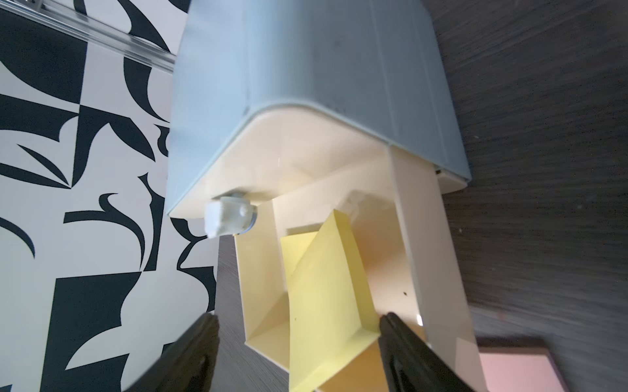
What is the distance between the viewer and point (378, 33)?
0.100 metres

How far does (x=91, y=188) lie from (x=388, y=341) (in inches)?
24.07

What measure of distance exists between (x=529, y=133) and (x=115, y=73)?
70.6 centimetres

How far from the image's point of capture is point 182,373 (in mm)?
61

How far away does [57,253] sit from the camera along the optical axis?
0.428m

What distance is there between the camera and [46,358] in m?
0.413

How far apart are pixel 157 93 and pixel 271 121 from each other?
631 mm

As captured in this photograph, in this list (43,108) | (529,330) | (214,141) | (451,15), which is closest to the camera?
(214,141)

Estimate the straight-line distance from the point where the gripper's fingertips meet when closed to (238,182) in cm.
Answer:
7.4

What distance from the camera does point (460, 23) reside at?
0.555ft

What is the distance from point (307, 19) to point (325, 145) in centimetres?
4.1

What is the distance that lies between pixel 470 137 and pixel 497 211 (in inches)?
2.03

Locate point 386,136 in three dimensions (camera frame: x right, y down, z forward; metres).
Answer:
(0.033, -0.022, 0.086)

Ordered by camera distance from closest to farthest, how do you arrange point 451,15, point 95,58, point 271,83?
point 271,83 < point 451,15 < point 95,58

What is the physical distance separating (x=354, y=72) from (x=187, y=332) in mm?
104

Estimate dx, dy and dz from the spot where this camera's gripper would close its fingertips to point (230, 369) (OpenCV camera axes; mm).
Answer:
(-147, 275, 351)

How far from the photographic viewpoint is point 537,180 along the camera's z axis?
0.130 meters

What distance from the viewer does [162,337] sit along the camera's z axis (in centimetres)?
52.7

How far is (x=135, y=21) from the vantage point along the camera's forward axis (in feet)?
1.543

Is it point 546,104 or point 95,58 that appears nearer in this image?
point 546,104

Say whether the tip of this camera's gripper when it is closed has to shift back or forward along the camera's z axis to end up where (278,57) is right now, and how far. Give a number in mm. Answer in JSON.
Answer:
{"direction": "back", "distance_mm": 29}

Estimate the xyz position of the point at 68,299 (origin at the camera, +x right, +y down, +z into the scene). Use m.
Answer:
(-0.464, 0.188, 0.434)

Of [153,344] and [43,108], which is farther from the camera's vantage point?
[153,344]

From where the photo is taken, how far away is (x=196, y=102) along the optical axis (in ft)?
0.378

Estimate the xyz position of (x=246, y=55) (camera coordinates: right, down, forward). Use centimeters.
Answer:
(-1.8, -4.2, 7.0)

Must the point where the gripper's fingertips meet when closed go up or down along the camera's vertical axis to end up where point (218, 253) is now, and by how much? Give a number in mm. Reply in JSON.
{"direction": "down", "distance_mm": 80}

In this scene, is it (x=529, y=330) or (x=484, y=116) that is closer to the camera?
(x=529, y=330)
